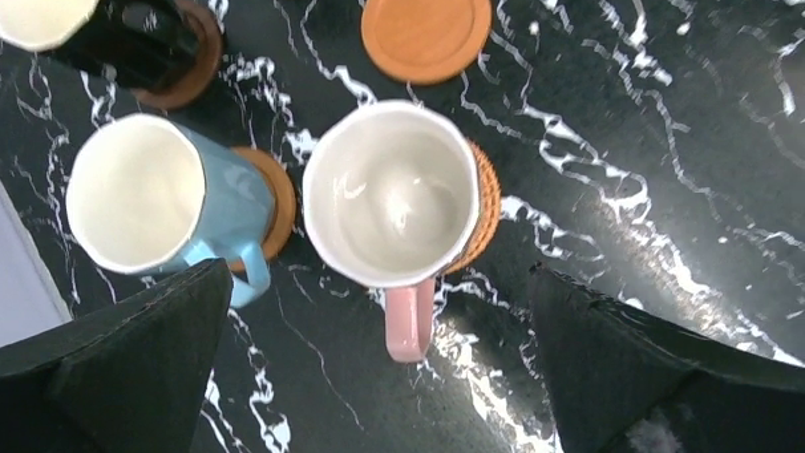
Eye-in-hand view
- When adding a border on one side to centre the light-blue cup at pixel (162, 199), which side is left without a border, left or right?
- Right.
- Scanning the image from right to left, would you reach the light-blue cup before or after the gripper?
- After.
